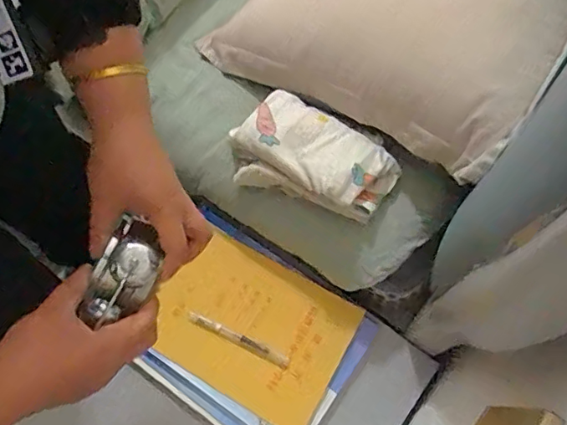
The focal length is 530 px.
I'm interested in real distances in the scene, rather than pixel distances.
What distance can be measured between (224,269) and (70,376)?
0.32 meters

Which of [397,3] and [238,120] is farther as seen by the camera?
[397,3]

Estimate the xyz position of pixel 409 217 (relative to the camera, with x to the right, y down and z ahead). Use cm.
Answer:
(15.0, 0.6, 63.0)

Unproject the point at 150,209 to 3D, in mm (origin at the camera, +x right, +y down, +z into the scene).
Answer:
(-104, -2, 413)

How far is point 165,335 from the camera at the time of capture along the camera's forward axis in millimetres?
664

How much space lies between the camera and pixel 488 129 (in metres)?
0.55

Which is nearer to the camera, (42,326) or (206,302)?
(42,326)

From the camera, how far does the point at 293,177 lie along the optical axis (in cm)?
61.2

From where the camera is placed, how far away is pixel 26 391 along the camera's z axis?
375 millimetres

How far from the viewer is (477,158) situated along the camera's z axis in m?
0.54

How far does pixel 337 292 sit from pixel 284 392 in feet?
0.46

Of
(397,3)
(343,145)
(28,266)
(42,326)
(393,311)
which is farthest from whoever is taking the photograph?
(397,3)

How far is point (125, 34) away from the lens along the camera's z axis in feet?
1.28

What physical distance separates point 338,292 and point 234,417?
0.20m

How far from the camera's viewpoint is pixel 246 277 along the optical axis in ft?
2.27

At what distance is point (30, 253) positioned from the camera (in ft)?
1.72

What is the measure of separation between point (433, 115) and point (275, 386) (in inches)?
14.53

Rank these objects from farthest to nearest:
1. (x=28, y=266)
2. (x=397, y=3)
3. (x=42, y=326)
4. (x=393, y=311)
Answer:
(x=397, y=3), (x=393, y=311), (x=28, y=266), (x=42, y=326)

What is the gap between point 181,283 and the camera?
68.5 cm

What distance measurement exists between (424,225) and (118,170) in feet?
1.22

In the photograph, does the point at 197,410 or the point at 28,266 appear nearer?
the point at 28,266

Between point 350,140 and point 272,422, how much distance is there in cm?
34.8

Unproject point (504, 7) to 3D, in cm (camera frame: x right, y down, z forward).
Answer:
(28.2, -26.1, 67.3)
